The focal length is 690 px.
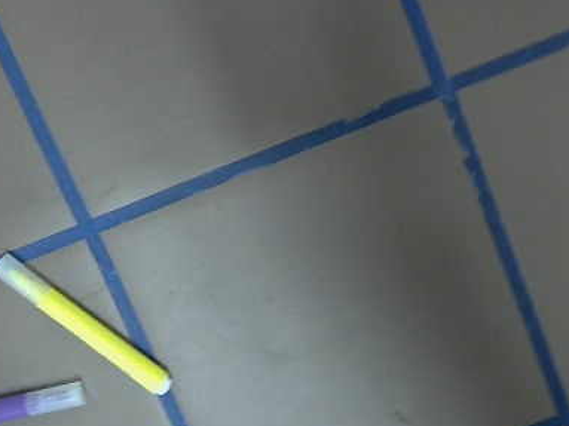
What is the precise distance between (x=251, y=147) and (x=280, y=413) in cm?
17.2

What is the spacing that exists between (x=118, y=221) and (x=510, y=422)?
285 mm

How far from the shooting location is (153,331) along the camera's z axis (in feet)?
1.39

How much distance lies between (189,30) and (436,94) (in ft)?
0.49

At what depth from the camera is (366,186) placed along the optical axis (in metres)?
0.42

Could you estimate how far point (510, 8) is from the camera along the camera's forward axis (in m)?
0.41

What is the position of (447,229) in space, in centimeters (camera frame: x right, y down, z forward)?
(10.1, 1.0, 43.1)

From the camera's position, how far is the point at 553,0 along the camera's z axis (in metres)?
0.41

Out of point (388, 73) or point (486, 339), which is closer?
point (388, 73)

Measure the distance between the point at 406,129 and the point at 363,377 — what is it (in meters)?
0.16

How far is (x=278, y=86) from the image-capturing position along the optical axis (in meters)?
0.41

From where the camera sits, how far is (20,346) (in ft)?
1.37

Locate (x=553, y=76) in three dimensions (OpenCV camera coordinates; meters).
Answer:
(0.161, -0.082, 0.421)

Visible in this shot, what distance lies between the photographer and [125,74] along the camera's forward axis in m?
0.40

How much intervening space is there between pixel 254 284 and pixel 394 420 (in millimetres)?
130

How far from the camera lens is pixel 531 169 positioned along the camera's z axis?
0.43m

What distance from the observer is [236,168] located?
41.2 cm

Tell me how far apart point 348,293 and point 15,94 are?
23.3cm

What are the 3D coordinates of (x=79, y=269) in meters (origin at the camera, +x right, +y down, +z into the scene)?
(-0.125, 0.034, 0.412)

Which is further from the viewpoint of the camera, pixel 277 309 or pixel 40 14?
pixel 277 309

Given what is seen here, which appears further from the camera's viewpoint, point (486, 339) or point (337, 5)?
point (486, 339)
